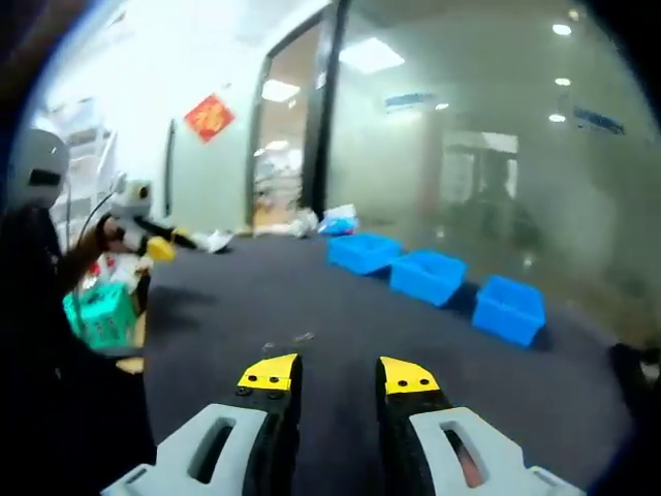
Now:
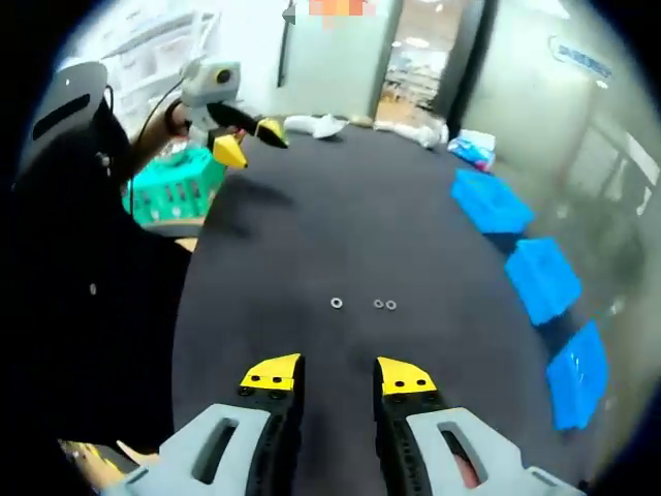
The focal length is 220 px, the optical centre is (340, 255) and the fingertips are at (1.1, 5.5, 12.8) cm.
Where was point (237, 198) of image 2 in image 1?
[166, 303]
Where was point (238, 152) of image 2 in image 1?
[168, 249]
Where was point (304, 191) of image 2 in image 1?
[220, 289]
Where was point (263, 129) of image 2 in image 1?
[178, 237]
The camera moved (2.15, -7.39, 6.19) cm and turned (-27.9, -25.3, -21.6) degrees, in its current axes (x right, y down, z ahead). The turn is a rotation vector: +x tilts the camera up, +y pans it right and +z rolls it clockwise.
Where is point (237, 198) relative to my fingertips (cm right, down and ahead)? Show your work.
Same point in image 1: (166, 303)
Lens distortion: too large to triangulate
Depth by eye ≈ 26.6 cm
Right of the camera ≈ -14.0 cm
Down from the camera ≈ -7.7 cm
Offset = (right, down, depth) − fingertips = (-14.0, -7.7, 26.6) − (1.1, 5.5, 12.8) = (-15.1, -13.2, 13.8) cm
Between the fingers? no
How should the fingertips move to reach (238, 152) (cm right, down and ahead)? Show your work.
Same point in image 1: (168, 249)
Lens distortion: too large to triangulate
Depth by eye ≈ 19.4 cm
Right of the camera ≈ -10.7 cm
Down from the camera ≈ -10.9 cm
Offset = (right, down, depth) − fingertips = (-10.7, -10.9, 19.4) − (1.1, 5.5, 12.8) = (-11.8, -16.4, 6.6) cm
Between the fingers? no
